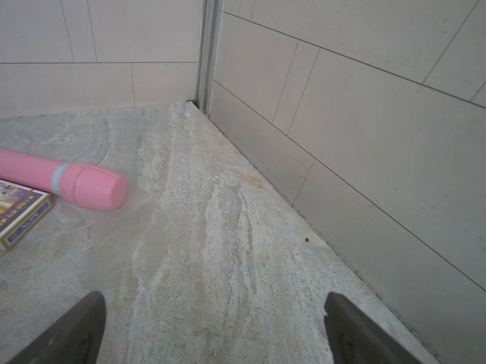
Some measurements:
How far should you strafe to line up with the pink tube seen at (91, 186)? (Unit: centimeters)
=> 13 centimeters to the left, approximately.
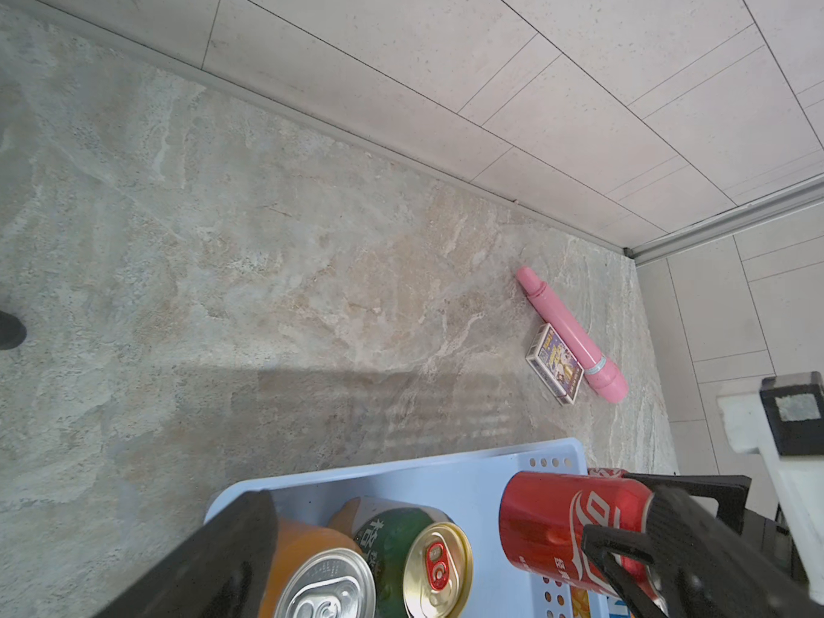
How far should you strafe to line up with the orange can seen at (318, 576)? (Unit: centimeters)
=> 7 centimeters to the left, approximately.
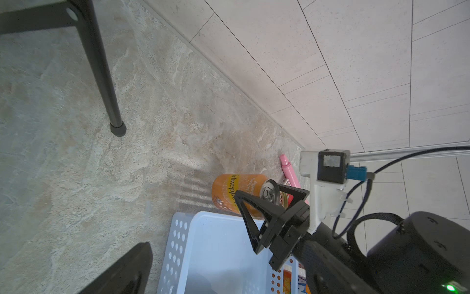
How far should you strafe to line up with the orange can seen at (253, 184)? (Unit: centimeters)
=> 4 centimeters to the right, approximately.
